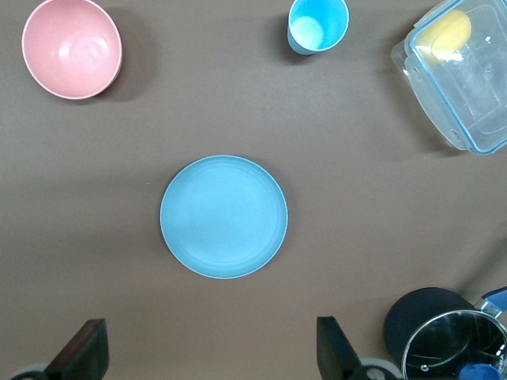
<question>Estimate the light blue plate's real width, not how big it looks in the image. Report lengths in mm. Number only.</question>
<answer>208</answer>
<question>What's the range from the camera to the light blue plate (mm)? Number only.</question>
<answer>584</answer>
